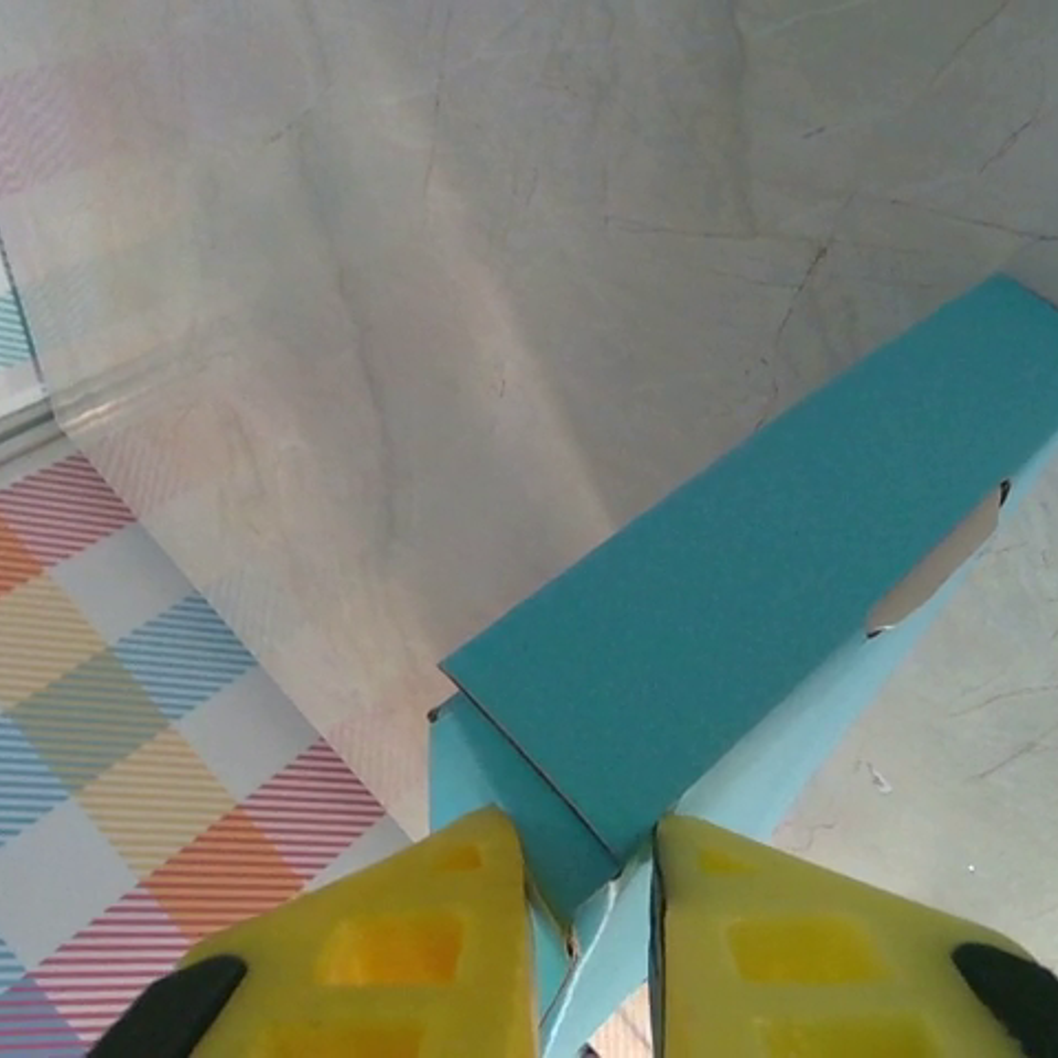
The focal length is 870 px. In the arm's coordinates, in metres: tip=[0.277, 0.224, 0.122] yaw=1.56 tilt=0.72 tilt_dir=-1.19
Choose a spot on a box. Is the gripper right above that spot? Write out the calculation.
Box: at (772, 594)
Going straight down, the gripper lands at: (598, 858)
Error right in the picture: about 0.001 m
Error up in the picture: about 0.014 m
Picture right, in the arm's axes = (cos(yaw), sin(yaw)) = (cos(1.56), sin(1.56)) = (0.011, 1.000)
Picture up, in the arm's axes = (-sin(yaw), cos(yaw)) = (-1.000, 0.011)
Move = error right * picture right + error up * picture up = 0.001 * (0.011, 1.000) + 0.014 * (-1.000, 0.011) = (-0.014, 0.001) m
Target = tip + move = (0.277, 0.224) + (-0.014, 0.001) = (0.263, 0.225) m
Distance to move = sqrt((-0.014)^2 + 0.001^2) = 0.014 m
Lined up (within 0.02 m)? 0.014 < 0.02, so yes
